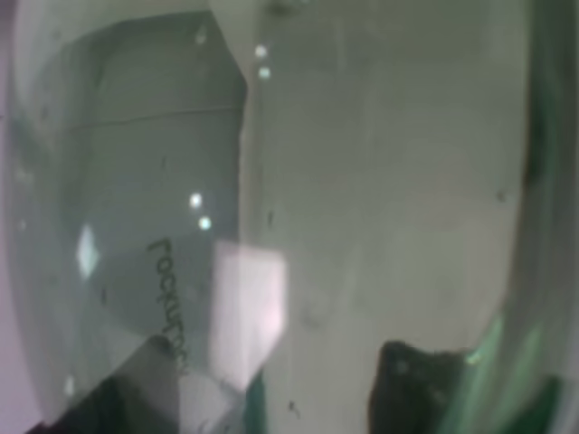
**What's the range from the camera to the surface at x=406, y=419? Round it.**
roughly 0.08 m

